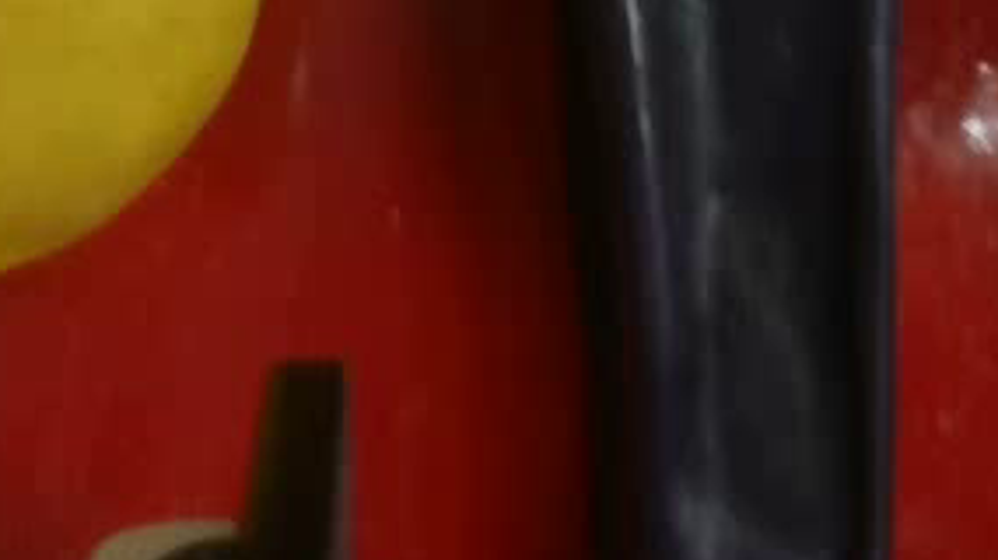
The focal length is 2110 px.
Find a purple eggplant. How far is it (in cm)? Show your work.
Location: (730, 82)
Edge pixels: (571, 115), (889, 96)
Size in the image = sqrt((889 - 571)^2 + (115 - 96)^2) = 319 px
Real size ≈ 3.5 cm
Distance from the camera = focal length * real size / size in the image = 2110 * 3.5 / 319 = 23.2 cm
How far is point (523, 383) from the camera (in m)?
0.262
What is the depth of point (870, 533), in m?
0.233
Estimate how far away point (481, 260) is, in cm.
26.4
